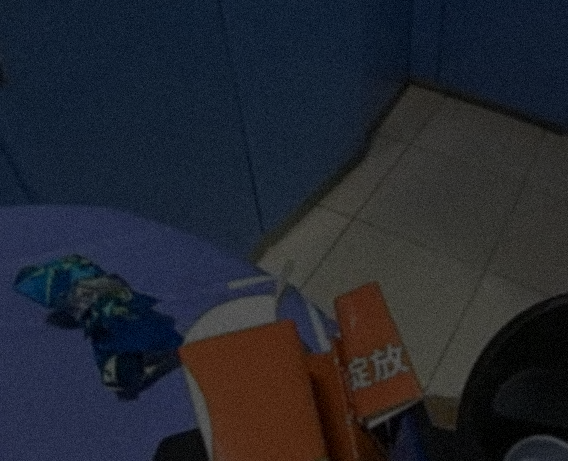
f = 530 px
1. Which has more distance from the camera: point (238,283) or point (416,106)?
point (416,106)
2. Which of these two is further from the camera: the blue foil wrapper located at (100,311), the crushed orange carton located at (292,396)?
the blue foil wrapper
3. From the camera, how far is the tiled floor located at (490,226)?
105.6 cm
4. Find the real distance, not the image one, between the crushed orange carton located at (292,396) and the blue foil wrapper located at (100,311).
15.2 cm
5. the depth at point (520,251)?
99.8 cm
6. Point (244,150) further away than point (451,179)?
no
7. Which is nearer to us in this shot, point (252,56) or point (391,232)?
point (252,56)
